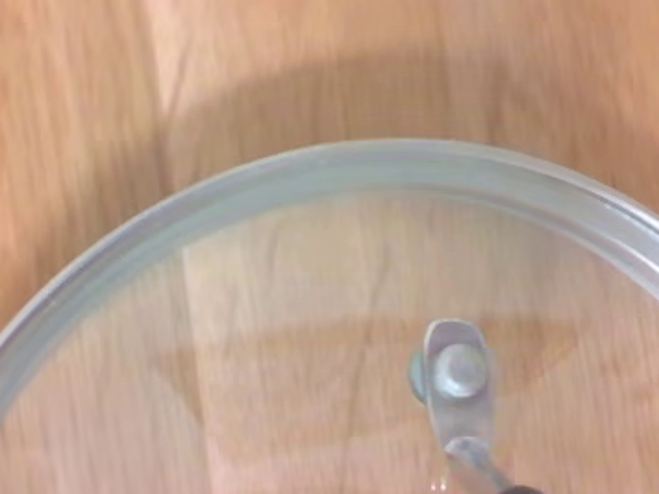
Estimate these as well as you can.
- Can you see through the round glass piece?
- Yes, it's see-through.
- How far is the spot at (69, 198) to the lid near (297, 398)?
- ~5.7 cm.
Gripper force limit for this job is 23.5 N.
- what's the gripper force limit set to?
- The gripper force limit is 23.5 N.
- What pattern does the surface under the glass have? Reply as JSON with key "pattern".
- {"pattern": "wood grain"}
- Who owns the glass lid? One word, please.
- Unknown
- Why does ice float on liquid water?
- Ice is less dense than liquid water, so it floats.
